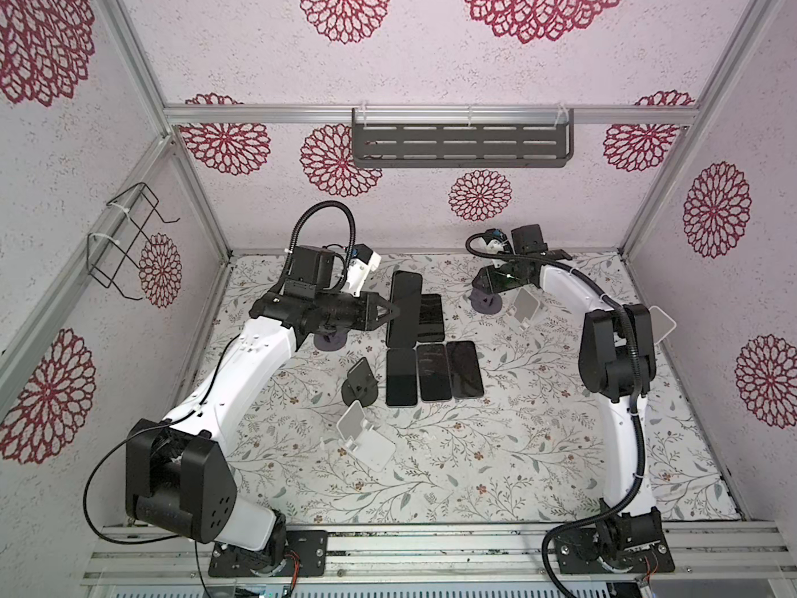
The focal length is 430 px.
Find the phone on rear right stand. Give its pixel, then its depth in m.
(431, 359), 1.007 m
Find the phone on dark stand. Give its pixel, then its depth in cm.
(401, 361), 99.7 cm
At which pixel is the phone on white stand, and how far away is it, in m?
(427, 307), 1.103 m
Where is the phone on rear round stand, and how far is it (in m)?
(463, 358), 1.014 m
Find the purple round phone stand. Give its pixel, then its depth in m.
(329, 342), 1.009 m
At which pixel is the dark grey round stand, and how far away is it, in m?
(361, 385), 0.912 m
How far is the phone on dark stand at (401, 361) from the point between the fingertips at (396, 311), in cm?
23.6
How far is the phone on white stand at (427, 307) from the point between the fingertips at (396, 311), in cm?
31.4
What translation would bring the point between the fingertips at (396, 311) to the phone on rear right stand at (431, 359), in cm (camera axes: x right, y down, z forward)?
7.8, 12.3, 20.9
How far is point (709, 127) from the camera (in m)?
0.952
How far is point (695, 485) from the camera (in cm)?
83.4
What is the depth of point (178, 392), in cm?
101.2
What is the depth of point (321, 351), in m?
1.031
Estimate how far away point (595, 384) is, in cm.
64.0
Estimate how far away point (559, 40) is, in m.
0.851
